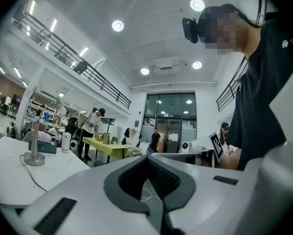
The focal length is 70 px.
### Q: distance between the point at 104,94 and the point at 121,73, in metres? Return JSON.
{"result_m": 2.20}

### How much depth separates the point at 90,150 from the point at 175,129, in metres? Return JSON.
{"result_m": 1.57}

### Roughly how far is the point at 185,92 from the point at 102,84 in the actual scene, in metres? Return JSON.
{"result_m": 5.06}

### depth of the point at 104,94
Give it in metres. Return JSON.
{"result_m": 3.20}

